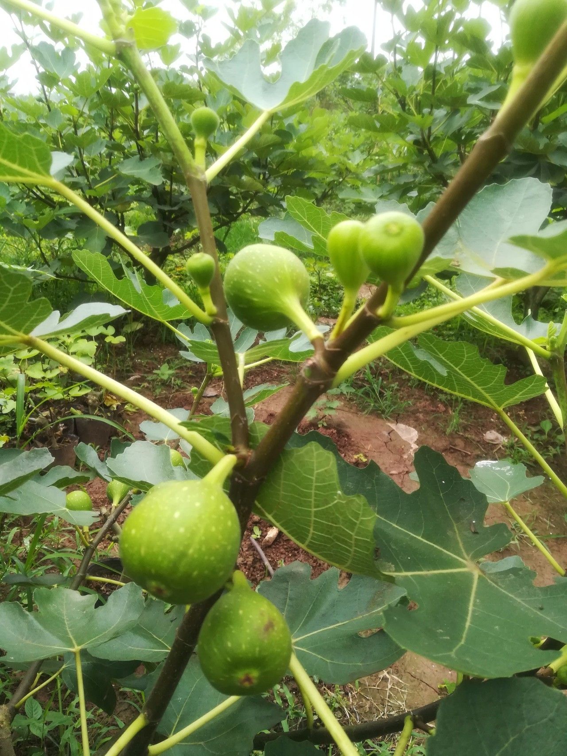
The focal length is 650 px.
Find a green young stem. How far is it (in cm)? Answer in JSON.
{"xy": [75, 585], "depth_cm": 47.2}
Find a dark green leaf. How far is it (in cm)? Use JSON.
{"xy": [335, 621], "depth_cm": 37.1}
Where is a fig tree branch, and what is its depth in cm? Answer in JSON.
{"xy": [354, 729], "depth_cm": 35.0}
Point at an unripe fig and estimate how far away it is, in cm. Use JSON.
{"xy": [243, 642], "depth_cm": 24.9}
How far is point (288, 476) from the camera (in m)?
0.26
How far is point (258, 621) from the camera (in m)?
0.25
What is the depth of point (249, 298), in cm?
26.1
